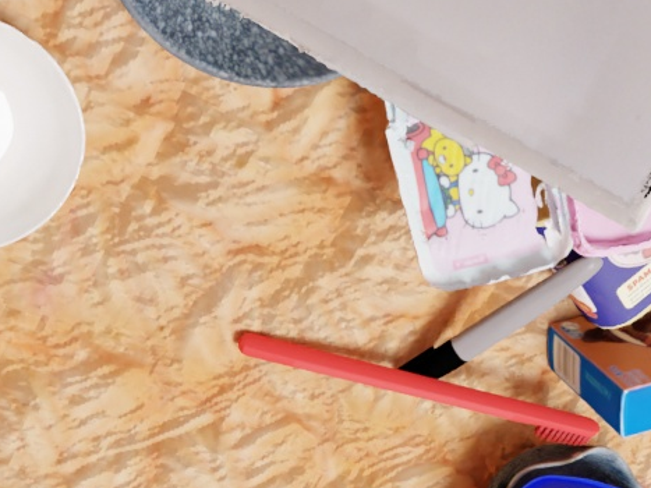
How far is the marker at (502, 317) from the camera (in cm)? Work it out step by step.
Edge pixels: (414, 373), (601, 261)
Physical span across the line of sight ≈ 11.6 cm
Span in pixels = sqrt((601 - 414)^2 + (373 - 261)^2) = 218 px
Focal length ≈ 1280 px
Distance = focal length * physical span / span in pixels = 1280 * 11.6 / 218 = 68.1 cm
